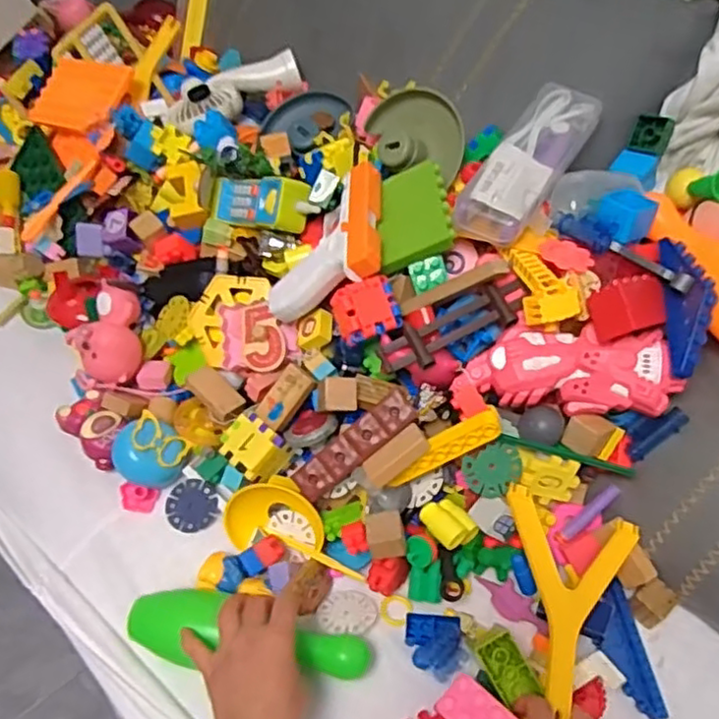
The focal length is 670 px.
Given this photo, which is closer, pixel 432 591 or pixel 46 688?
pixel 432 591

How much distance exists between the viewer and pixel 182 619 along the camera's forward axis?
540 millimetres

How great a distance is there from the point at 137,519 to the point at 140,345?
18.7cm

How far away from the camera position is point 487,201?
582 mm

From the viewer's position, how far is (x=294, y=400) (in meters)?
0.617

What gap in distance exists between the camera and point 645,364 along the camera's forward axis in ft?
1.816

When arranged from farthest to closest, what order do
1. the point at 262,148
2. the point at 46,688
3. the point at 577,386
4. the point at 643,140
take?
the point at 46,688 → the point at 262,148 → the point at 643,140 → the point at 577,386

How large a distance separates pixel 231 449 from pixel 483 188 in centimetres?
32.0

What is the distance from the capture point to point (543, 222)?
1.968ft

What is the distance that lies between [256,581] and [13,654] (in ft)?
1.957

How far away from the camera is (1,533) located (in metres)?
0.670

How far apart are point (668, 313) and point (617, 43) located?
0.288 metres

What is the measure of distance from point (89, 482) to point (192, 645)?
23.2 cm

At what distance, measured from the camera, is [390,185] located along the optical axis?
0.648 meters

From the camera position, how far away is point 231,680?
0.456 metres

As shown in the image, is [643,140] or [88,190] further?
[88,190]

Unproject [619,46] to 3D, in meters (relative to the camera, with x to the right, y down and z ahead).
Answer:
(0.248, -0.292, 0.680)

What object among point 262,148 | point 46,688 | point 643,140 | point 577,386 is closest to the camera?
point 577,386

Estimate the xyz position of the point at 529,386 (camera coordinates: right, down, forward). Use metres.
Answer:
(0.145, 0.025, 0.568)

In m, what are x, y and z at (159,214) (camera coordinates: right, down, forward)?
(-0.222, -0.156, 0.771)

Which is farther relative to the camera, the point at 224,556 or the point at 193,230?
the point at 193,230

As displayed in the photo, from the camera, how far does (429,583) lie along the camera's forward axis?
570mm

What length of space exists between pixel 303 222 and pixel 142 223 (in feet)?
0.679
